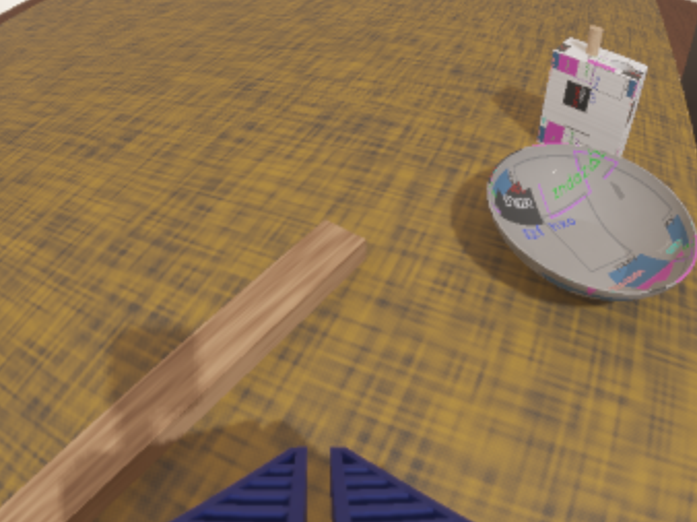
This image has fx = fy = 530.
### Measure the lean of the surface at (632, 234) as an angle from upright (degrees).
53

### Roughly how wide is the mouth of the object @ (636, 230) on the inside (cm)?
12

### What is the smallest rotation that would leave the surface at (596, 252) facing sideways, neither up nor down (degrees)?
90

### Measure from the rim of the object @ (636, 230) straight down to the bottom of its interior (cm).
3

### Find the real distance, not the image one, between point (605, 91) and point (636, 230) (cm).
10

